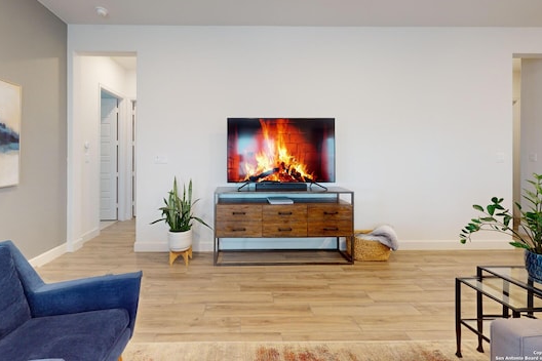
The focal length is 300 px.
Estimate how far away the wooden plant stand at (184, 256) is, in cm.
321.3
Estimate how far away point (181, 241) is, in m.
3.166
